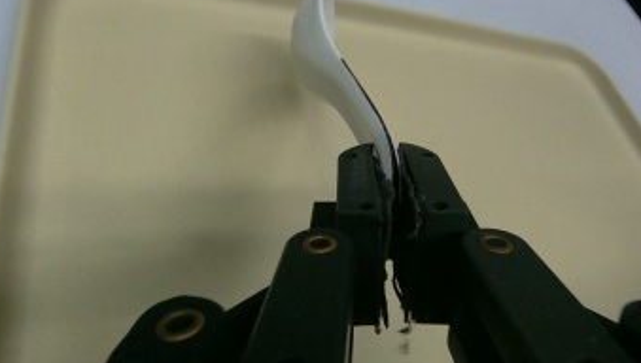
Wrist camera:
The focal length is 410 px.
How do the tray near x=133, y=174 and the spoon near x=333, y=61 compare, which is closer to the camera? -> The spoon
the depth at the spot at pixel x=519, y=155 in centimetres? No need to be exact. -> 24 centimeters
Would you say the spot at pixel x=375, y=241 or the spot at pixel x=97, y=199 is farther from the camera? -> The spot at pixel x=97, y=199
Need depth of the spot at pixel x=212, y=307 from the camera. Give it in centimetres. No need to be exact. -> 6 centimeters
